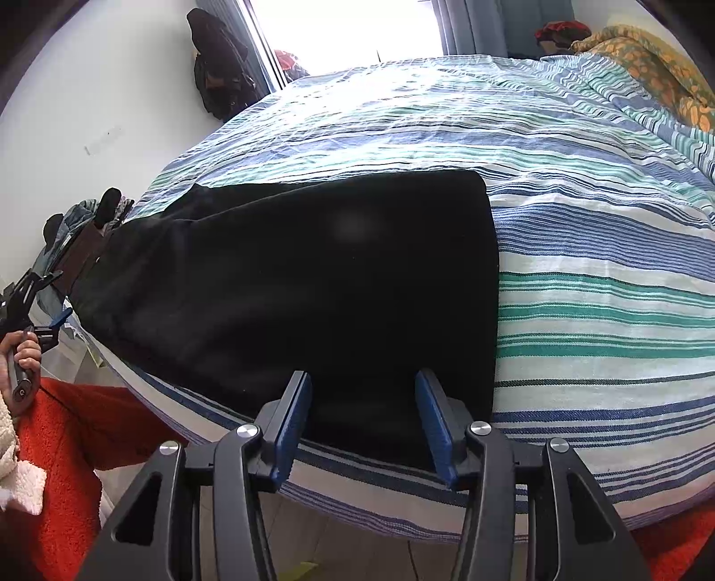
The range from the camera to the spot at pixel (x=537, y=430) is 0.088 metres.
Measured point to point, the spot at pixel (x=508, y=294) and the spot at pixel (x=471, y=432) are 0.083 metres apart.
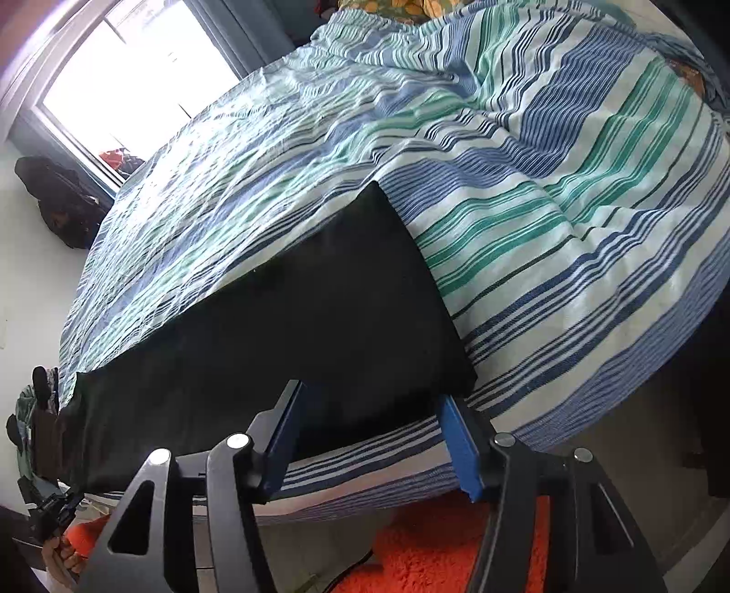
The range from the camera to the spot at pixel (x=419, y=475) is 0.132 metres.
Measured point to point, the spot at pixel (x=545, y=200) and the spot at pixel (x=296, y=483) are 0.239 metres apart.
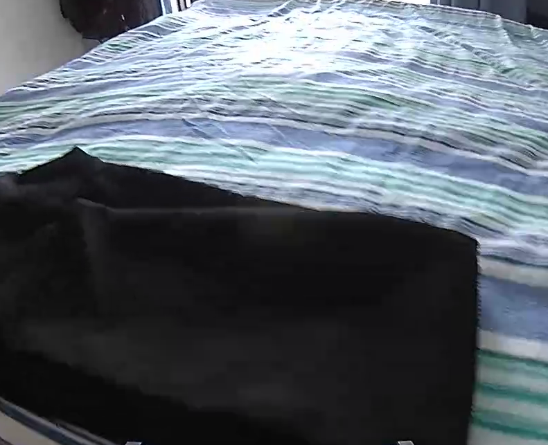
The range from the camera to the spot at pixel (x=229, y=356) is 0.210 metres.
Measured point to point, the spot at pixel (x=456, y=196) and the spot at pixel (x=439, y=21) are 1.164 metres apart.
